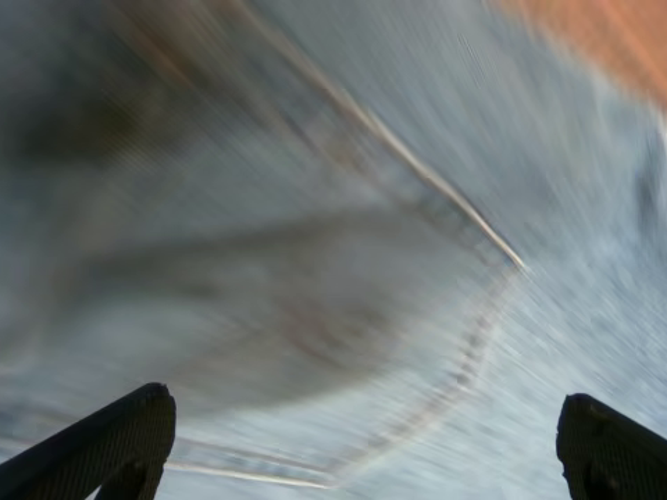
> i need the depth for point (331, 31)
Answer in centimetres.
13.4 centimetres
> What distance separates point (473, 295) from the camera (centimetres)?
16.7 centimetres
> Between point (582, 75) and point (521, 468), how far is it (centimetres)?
16.8 centimetres
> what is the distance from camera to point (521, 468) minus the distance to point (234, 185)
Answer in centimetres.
5.4 centimetres
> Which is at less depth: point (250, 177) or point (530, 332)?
point (250, 177)
